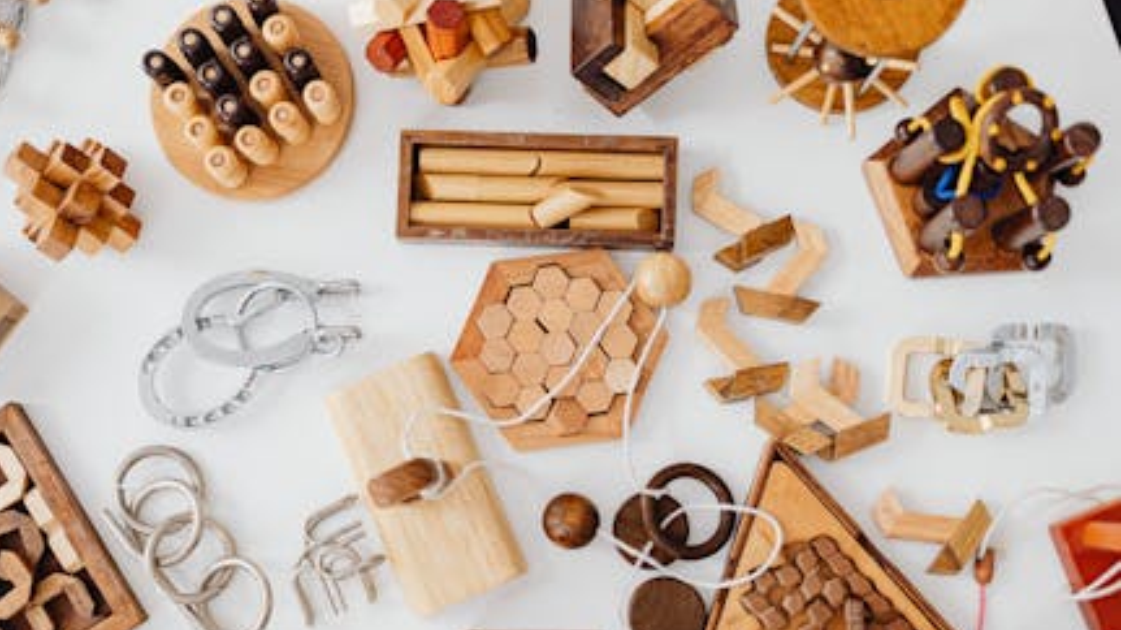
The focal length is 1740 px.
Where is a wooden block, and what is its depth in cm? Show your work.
Location: (427, 527)
Opposite edges: (378, 373), (472, 594)
Size in pixels = sqrt((472 - 378)**2 + (594 - 373)**2) = 240 px
Physical size ~ 11.7 cm
Distance from the camera = focal length * physical size / size in pixels = 1740 * 11.7 / 240 = 84.8 cm
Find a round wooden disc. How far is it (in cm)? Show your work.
Location: (290, 157)
Opposite edges: (178, 170), (344, 53)
Size in pixels = sqrt((344 - 178)**2 + (170 - 53)**2) = 203 px
Physical size ~ 10.2 cm
Distance from the camera = focal length * physical size / size in pixels = 1740 * 10.2 / 203 = 87.4 cm
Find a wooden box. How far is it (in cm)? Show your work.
Location: (537, 144)
Opposite edges: (399, 183), (677, 193)
Size in pixels = sqrt((677 - 399)**2 + (193 - 183)**2) = 278 px
Physical size ~ 13.7 cm
Distance from the camera = focal length * physical size / size in pixels = 1740 * 13.7 / 278 = 85.7 cm
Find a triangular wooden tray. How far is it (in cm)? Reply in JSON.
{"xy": [734, 628], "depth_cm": 85.2}
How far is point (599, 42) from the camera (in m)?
0.83
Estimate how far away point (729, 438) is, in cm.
86.7
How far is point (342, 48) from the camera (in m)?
0.88
